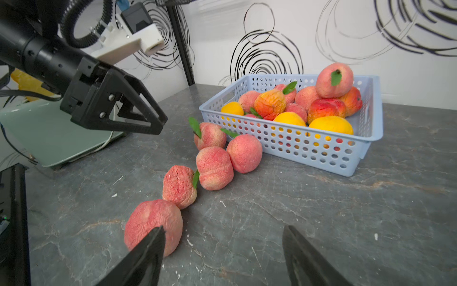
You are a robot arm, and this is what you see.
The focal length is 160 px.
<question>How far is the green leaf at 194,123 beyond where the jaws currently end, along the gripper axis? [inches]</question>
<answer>10.2</answer>
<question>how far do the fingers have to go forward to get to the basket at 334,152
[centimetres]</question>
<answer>16.1</answer>
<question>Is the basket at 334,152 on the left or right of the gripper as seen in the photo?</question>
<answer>right</answer>
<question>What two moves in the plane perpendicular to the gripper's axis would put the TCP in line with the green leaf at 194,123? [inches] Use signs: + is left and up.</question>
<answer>[+2.6, -1.3]</answer>
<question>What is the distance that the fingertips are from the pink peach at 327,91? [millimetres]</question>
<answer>365</answer>
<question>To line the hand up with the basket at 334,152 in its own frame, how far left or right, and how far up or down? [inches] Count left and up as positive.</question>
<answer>[-6.9, -1.6]</answer>
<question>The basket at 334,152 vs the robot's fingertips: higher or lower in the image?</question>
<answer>higher</answer>
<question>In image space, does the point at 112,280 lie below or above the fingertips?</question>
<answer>below</answer>
